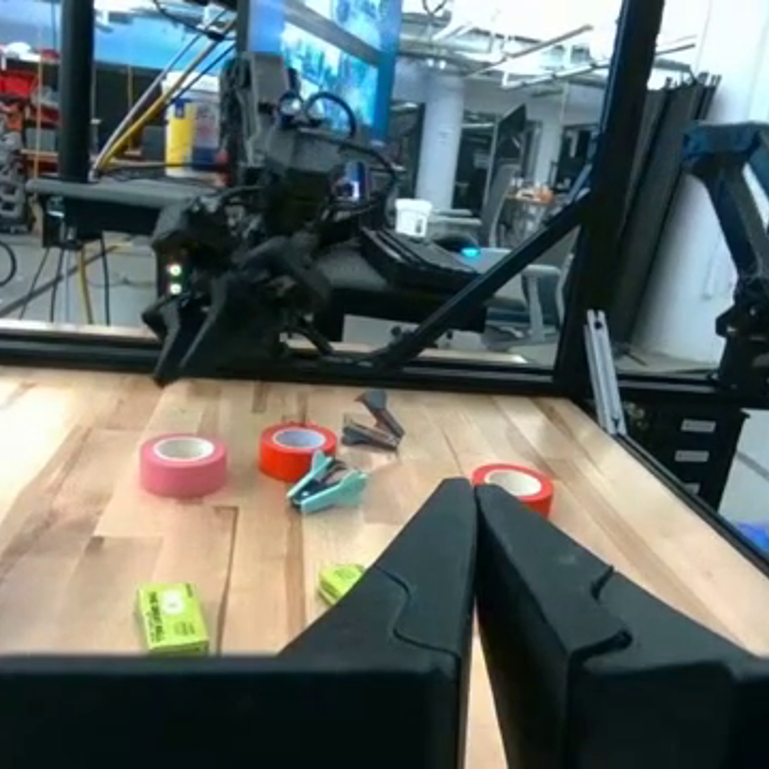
Q: Which gripper side, right or left, should face the teal staple remover for a sideways push, as the camera sees it?
A: left
Q: If this photo were placed immediately to the left of another photo, would the small yellow-green box at column 169, row 601 be closer to the join than to this photo's outer edge?
A: no
